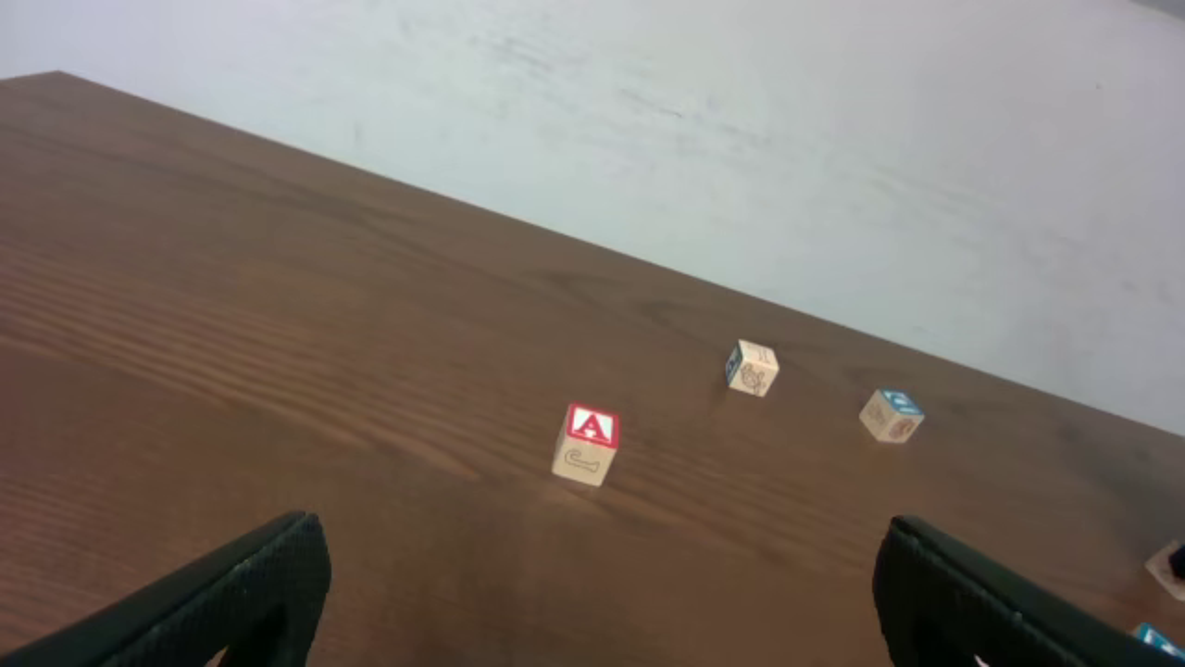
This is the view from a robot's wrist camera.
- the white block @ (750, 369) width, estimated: 3.8 centimeters
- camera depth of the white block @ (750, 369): 45.8 centimeters
